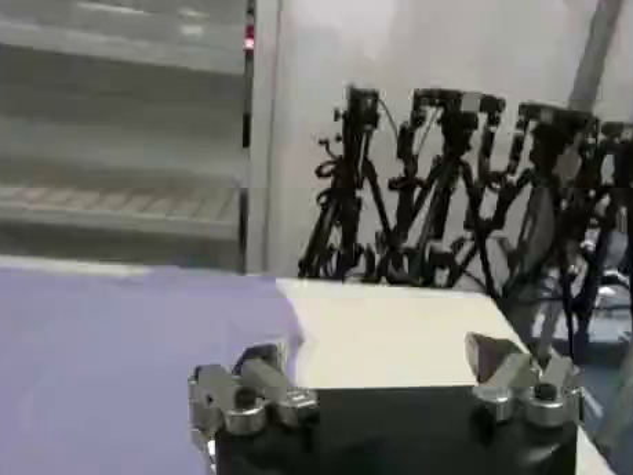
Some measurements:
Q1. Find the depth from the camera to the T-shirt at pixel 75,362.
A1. 0.49 meters

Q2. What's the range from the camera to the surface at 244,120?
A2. 1.30 meters

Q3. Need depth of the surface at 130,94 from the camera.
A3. 1.34 meters

